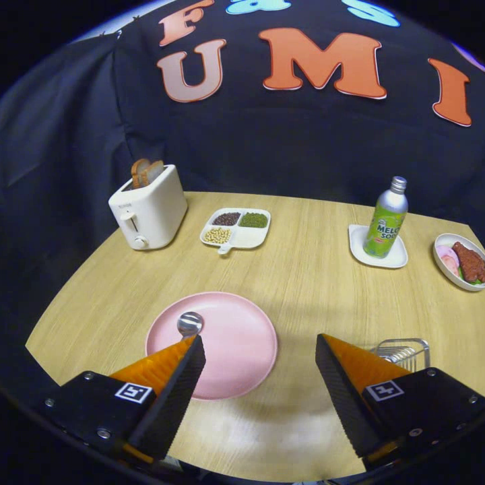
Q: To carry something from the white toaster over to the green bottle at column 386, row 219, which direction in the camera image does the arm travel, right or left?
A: Right
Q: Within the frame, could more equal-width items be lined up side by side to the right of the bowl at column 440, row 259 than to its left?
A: No
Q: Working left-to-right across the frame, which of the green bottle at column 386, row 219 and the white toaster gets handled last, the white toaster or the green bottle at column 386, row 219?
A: The green bottle
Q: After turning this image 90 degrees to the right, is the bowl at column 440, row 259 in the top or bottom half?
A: Bottom
